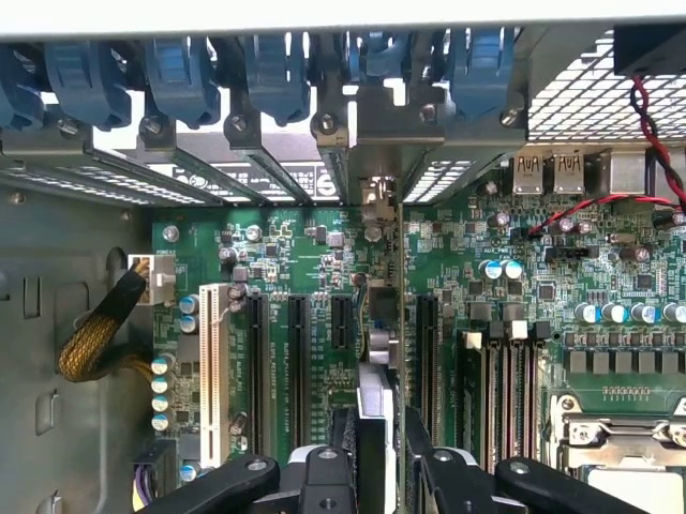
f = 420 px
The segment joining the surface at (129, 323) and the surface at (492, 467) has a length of 0.186 m.
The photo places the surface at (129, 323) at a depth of 0.198 m.
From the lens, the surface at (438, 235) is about 0.205 m away.
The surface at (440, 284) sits 0.205 m from the camera.
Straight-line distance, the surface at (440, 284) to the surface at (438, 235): 0.024 m.
